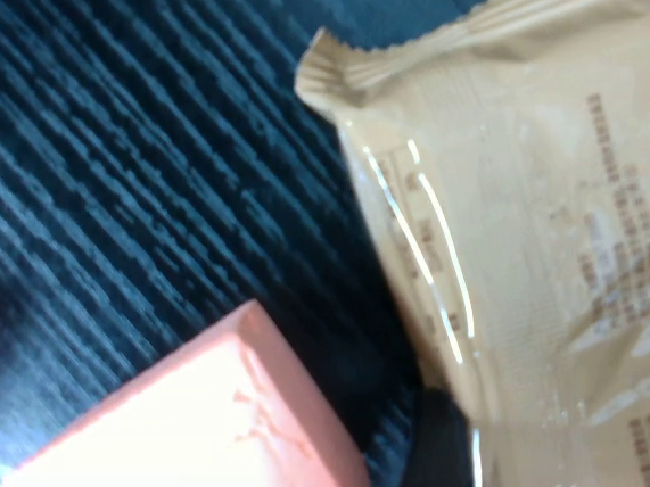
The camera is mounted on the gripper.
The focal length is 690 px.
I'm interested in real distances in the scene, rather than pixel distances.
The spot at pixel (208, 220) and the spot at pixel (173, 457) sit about 5 centimetres from each other.
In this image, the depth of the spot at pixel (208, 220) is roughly 13 centimetres.
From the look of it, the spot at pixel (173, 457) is 9 centimetres from the camera.
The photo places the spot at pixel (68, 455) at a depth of 9 centimetres.
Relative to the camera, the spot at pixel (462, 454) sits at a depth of 9 centimetres.
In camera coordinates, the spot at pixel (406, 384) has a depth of 13 centimetres.
